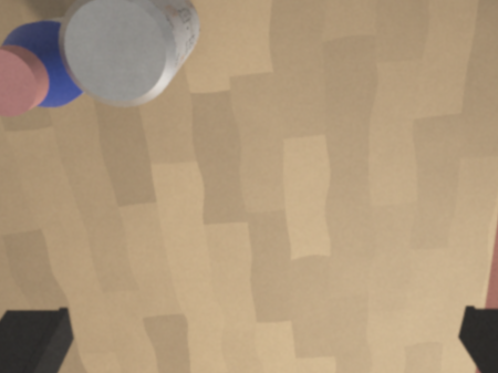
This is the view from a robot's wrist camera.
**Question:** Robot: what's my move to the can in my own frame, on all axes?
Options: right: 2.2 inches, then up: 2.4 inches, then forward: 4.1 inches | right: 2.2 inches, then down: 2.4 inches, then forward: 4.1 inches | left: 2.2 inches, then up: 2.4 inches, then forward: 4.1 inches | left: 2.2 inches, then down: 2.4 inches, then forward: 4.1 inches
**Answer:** left: 2.2 inches, then up: 2.4 inches, then forward: 4.1 inches

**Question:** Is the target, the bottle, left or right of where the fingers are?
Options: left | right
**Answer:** left

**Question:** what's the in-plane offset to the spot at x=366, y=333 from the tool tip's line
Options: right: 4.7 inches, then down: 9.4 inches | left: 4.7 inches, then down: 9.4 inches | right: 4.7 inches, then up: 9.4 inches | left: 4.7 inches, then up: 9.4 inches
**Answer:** right: 4.7 inches, then down: 9.4 inches

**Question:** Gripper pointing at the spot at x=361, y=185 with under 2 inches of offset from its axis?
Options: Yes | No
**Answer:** No

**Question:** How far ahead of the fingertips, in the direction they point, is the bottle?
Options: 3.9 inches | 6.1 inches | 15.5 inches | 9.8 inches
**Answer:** 3.9 inches

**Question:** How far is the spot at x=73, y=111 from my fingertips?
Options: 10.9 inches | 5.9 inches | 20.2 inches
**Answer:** 10.9 inches

